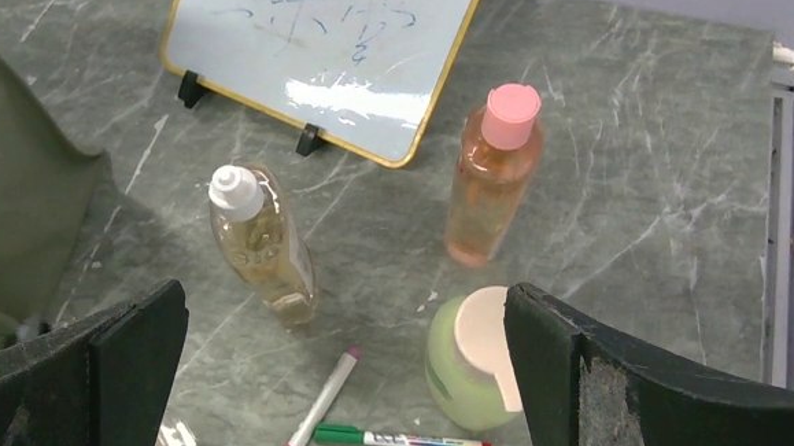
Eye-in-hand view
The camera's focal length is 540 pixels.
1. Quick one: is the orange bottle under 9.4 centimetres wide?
yes
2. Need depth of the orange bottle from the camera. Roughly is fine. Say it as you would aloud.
thirty-three centimetres
